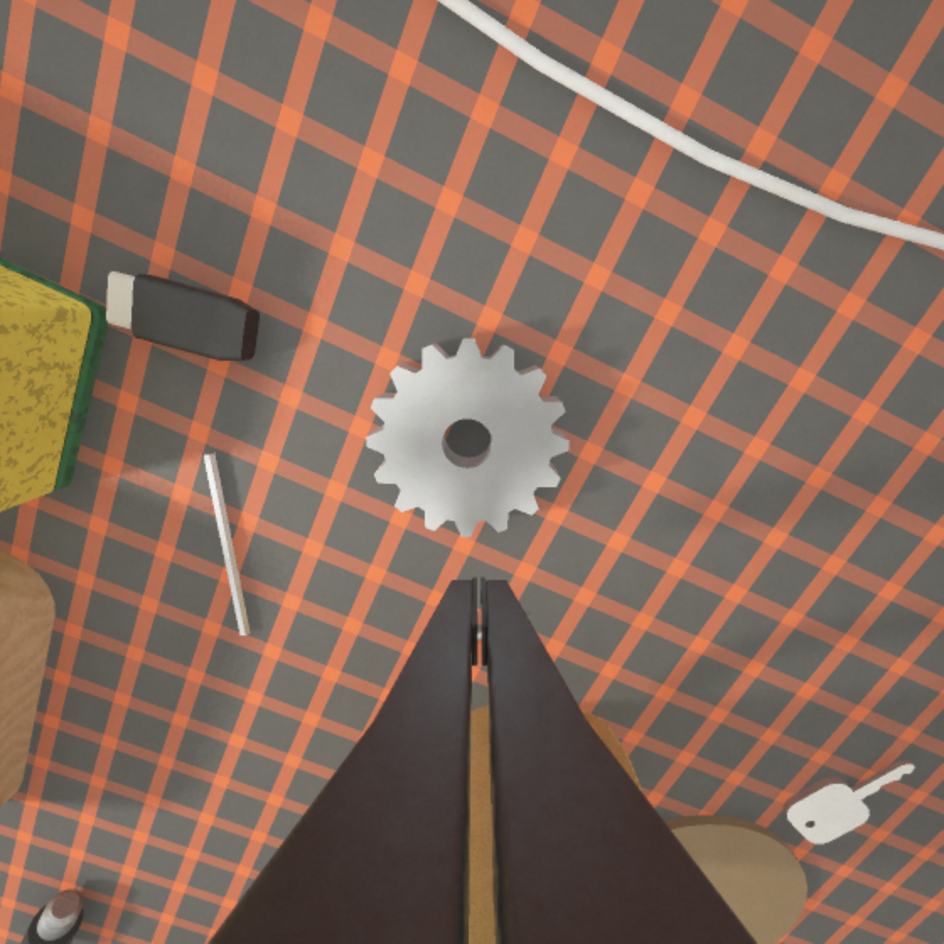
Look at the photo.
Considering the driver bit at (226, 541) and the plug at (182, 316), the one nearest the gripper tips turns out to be the driver bit.
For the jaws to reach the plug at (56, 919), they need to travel 180 mm left, 172 mm down and 23 mm forward.
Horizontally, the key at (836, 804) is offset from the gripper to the right.
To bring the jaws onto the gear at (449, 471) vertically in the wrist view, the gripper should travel 29 mm up.
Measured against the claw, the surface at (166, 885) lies left.
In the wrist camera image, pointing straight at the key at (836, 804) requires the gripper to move down.
